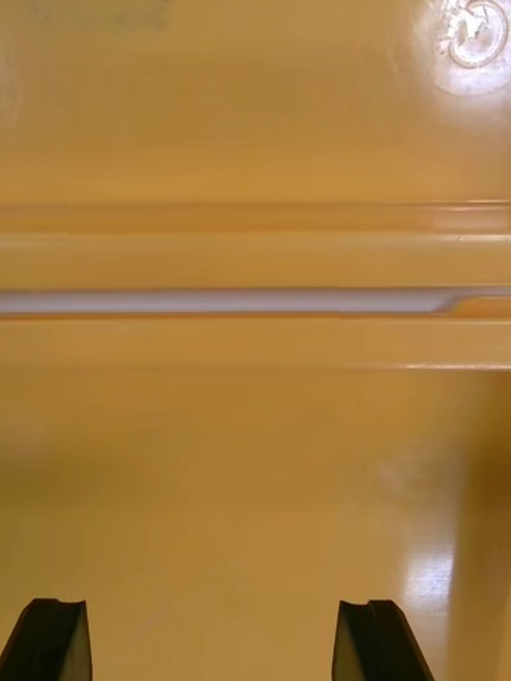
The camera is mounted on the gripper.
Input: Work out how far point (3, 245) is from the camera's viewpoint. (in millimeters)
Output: 142 mm
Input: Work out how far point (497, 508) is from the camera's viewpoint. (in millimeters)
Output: 244 mm
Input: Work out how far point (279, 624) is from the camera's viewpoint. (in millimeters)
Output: 255 mm
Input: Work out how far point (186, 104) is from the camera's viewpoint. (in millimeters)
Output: 194 mm
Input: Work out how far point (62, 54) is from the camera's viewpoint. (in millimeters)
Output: 187 mm
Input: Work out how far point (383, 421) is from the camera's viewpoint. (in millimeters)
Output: 230 mm
